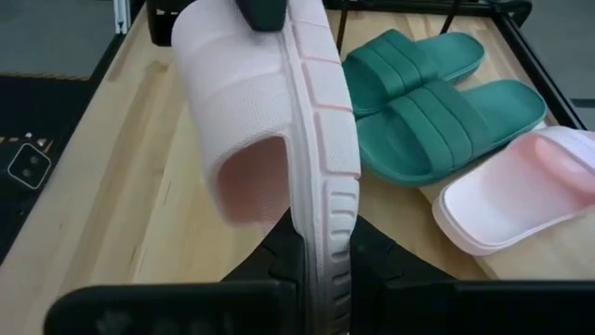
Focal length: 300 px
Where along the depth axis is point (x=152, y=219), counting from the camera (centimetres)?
35.5
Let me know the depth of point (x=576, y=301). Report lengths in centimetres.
3.6
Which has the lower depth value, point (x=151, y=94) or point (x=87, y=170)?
point (x=87, y=170)
